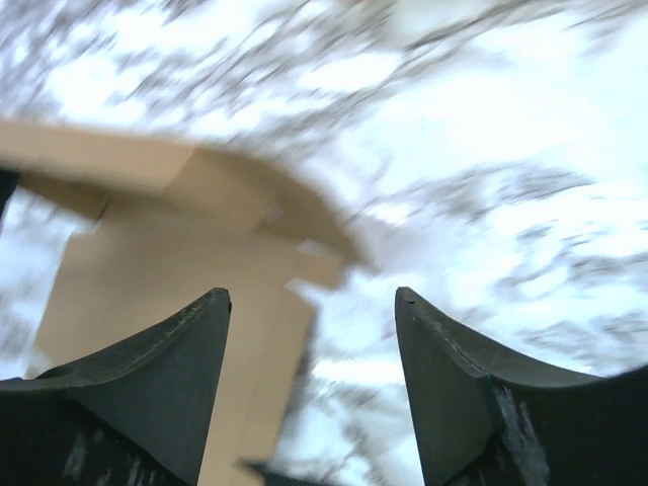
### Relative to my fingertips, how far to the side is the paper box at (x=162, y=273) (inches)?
left by 5.0

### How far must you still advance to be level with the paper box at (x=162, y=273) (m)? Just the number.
0.112

